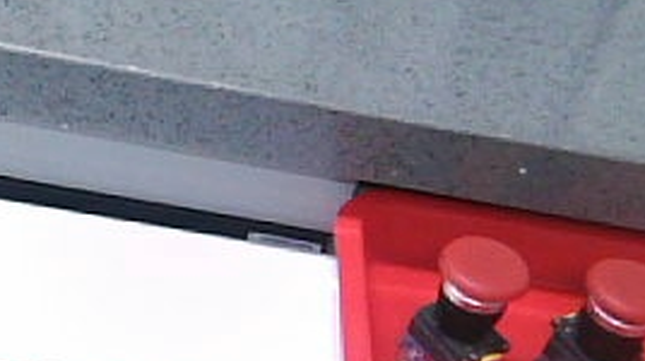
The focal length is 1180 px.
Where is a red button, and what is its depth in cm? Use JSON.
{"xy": [482, 268], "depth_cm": 49.7}
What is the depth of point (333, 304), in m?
0.584
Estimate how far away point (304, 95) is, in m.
0.548
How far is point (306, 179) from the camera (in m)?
0.588
